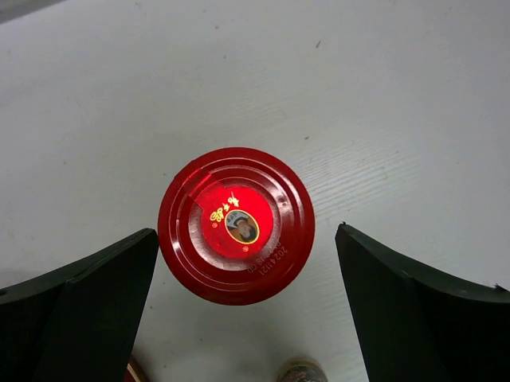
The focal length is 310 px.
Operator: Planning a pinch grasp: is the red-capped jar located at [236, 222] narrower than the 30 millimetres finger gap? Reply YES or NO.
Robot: NO
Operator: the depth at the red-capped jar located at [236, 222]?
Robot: 13.0 centimetres
